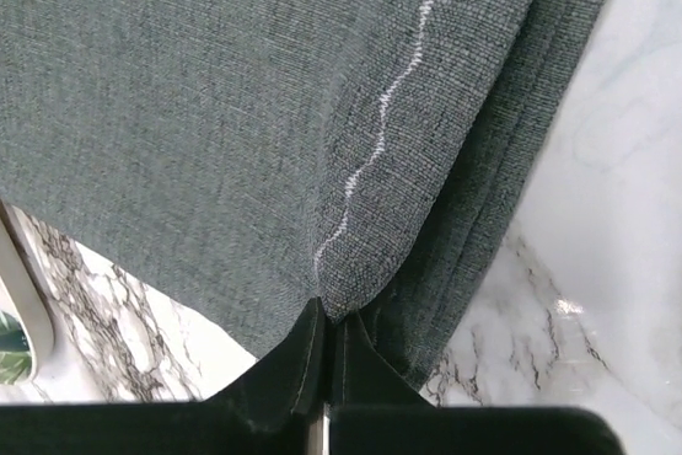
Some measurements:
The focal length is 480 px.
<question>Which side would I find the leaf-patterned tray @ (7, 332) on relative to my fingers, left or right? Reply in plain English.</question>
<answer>Left, I think.</answer>
